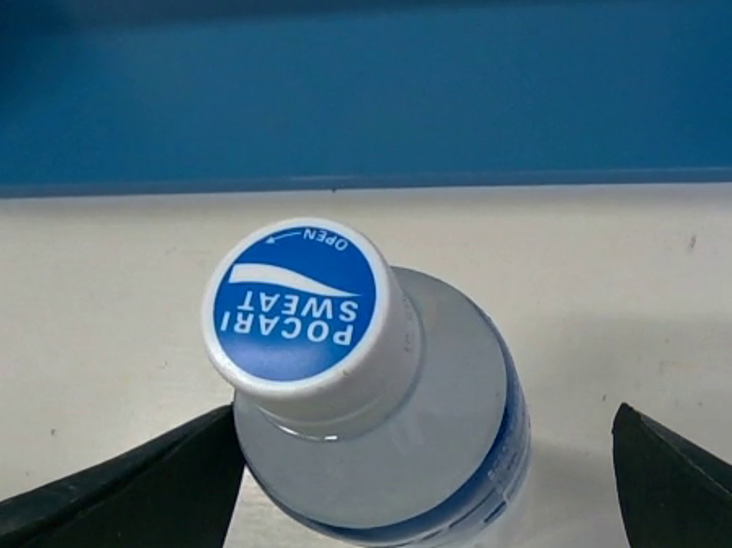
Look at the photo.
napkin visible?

No

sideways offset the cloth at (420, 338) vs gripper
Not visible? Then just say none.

none

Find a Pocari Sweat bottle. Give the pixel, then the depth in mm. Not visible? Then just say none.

(387, 413), 108mm

